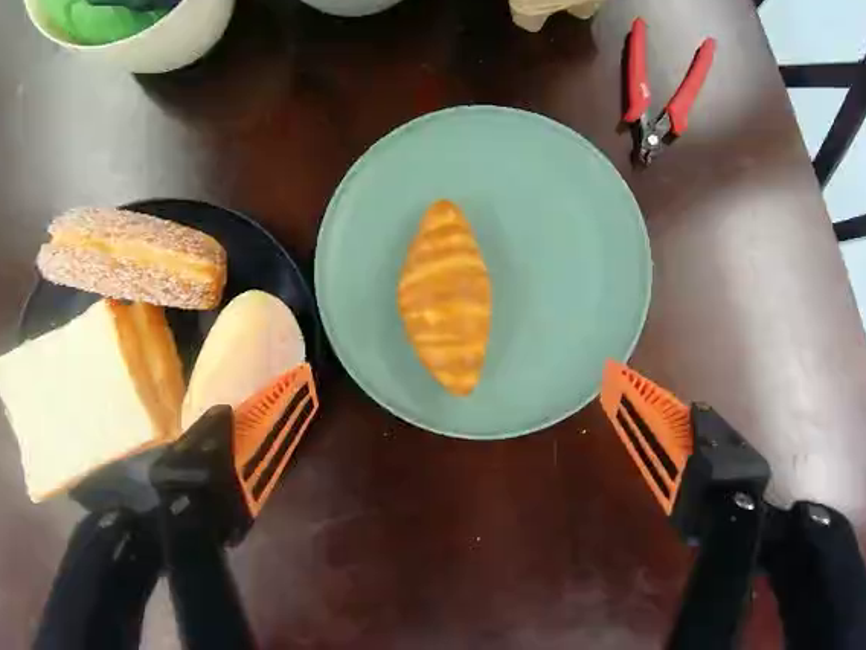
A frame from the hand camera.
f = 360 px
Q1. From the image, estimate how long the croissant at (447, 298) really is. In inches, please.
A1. It's about 5.4 inches long.

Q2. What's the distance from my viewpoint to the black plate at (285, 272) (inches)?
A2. Roughly 11.6 inches.

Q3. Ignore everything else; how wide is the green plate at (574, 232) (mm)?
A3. I'd estimate 260 millimeters.

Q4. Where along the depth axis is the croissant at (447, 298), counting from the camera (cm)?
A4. 24.9 centimeters from the camera.

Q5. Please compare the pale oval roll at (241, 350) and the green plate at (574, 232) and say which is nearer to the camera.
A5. The pale oval roll is closest.

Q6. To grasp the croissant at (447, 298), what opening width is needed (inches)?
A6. I'd estimate 2.7 inches.

